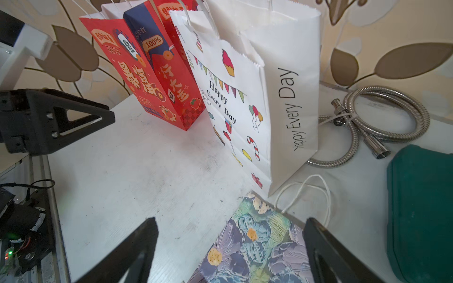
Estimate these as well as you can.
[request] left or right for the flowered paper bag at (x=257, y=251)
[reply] right
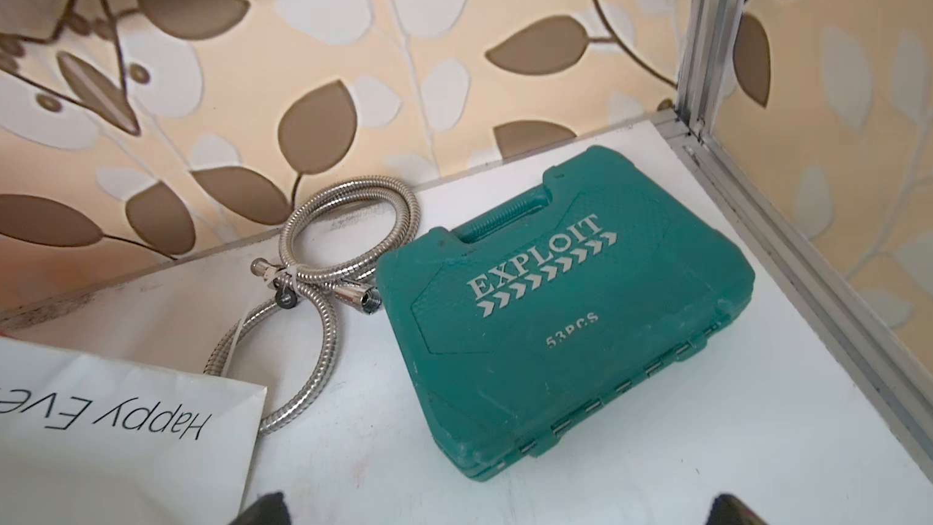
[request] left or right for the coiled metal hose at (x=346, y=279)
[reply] left
